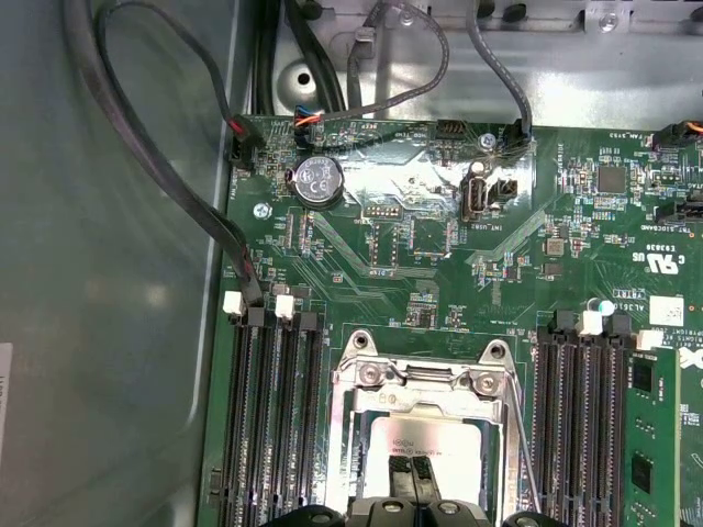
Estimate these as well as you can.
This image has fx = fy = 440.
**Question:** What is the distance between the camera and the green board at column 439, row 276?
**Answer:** Approximately 181 millimetres

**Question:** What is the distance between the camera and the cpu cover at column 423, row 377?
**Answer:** Approximately 172 millimetres

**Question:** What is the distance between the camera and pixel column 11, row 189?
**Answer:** Approximately 85 millimetres

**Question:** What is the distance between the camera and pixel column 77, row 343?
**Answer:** Approximately 107 millimetres

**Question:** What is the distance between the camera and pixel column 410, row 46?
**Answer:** Approximately 207 millimetres

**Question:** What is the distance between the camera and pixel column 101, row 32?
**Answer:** Approximately 98 millimetres

